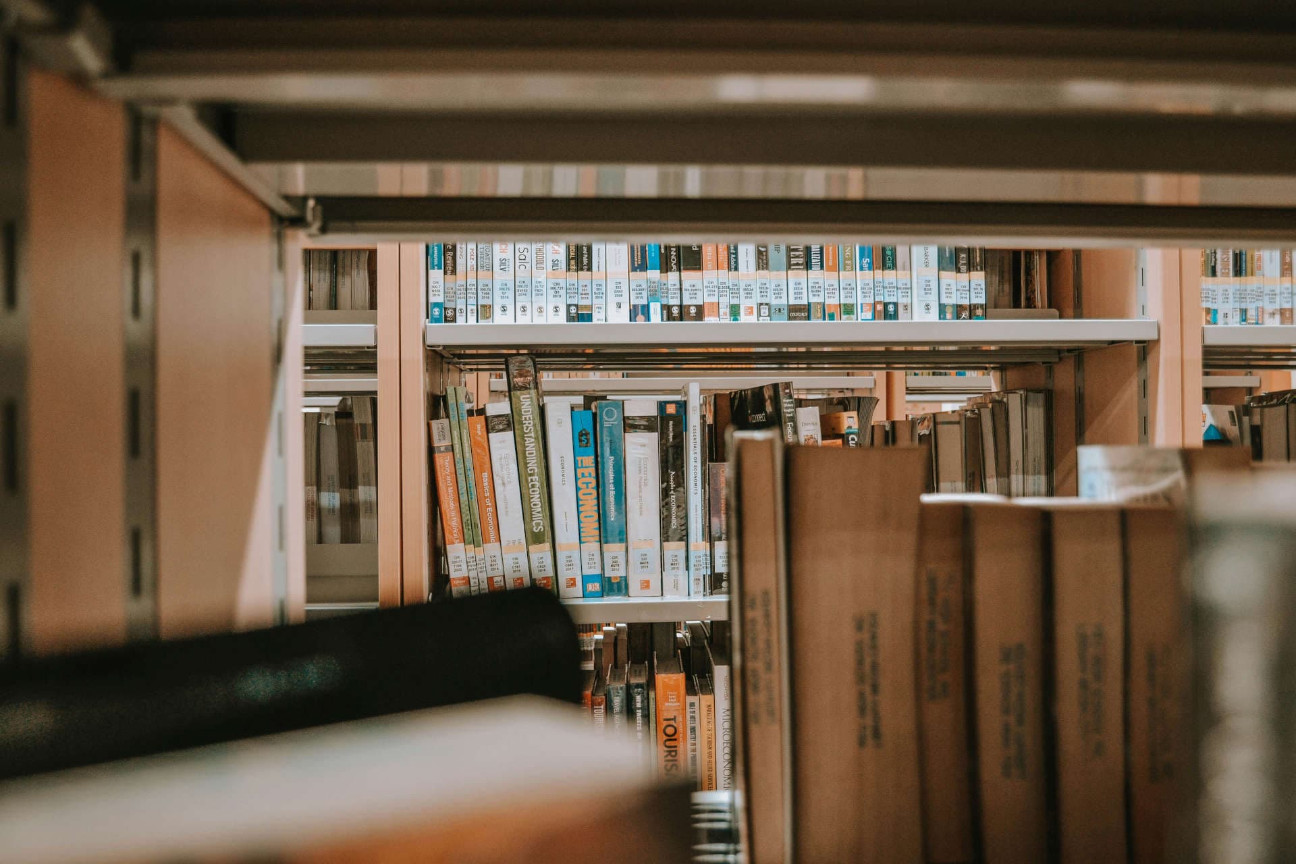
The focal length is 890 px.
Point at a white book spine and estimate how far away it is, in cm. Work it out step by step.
Position in the image: (697, 495)
Opposite edges: (692, 381), (700, 596)
Span in the image = √((700 - 692)² + (596 - 381)²) = 215 px
Real span ≈ 26.4 cm
Distance from the camera = focal length · real span / span in the image = 890 · 26.4 / 215 = 109.3 cm
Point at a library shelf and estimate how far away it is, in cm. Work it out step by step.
Position in the image: (779, 345)
Opposite edges: (432, 345), (1152, 339)
Span in the image = √((1152 - 432)² + (345 - 339)²) = 720 px
Real span ≈ 85.8 cm
Distance from the camera = focal length · real span / span in the image = 890 · 85.8 / 720 = 106.1 cm
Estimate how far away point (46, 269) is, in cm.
39.4
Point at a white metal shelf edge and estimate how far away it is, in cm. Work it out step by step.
Position in the image: (790, 335)
Opposite edges: (426, 335), (1157, 329)
Span in the image = √((1157 - 426)² + (335 - 329)²) = 731 px
Real span ≈ 84.6 cm
Distance from the camera = focal length · real span / span in the image = 890 · 84.6 / 731 = 103.0 cm
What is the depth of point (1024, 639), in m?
0.48
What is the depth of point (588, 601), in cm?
105.1
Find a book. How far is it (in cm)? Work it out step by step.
Position in the image: (532, 466)
Opposite edges: (518, 355), (547, 588)
Span in the image = √((547 - 518)² + (588 - 355)²) = 235 px
Real span ≈ 28.1 cm
Distance from the camera = focal length · real span / span in the image = 890 · 28.1 / 235 = 106.4 cm
